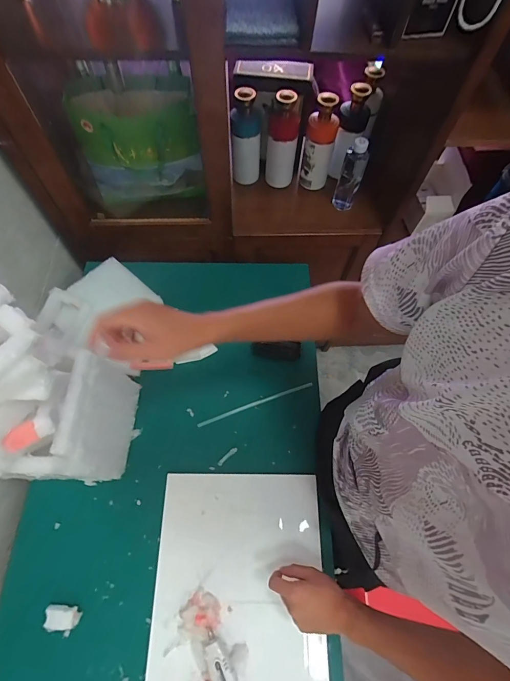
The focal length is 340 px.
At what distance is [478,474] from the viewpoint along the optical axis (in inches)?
9.56

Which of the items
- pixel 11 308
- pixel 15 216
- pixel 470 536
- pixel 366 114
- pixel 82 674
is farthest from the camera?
pixel 366 114

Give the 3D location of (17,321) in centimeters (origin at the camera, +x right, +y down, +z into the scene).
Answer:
(-26.5, -2.1, 37.5)

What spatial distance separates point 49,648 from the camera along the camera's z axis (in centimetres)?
56.3

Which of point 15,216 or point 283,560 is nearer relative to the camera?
point 283,560

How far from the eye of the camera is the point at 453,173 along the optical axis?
112.2 cm

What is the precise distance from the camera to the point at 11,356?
1.195 ft

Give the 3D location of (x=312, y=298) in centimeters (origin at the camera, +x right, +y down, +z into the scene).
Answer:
(7.7, -5.7, 45.3)

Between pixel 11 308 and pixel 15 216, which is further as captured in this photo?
pixel 15 216

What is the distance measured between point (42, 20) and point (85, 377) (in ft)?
2.127

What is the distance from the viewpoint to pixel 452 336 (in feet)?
0.847

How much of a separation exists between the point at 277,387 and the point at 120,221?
561 mm

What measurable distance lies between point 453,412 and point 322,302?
228 millimetres

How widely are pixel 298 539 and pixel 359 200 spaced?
84.0cm

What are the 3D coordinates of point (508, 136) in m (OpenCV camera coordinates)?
(0.522, -0.419, 0.693)

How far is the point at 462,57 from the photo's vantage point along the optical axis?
0.611m

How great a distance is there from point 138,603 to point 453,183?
146.8 cm

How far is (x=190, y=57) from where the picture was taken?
1.740 feet

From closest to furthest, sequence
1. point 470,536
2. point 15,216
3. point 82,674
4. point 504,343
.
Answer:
1. point 504,343
2. point 470,536
3. point 82,674
4. point 15,216

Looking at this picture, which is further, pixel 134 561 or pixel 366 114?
pixel 366 114

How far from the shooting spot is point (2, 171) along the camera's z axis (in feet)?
2.213

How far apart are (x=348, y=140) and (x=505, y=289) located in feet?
2.612

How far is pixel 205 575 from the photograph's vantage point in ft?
2.005
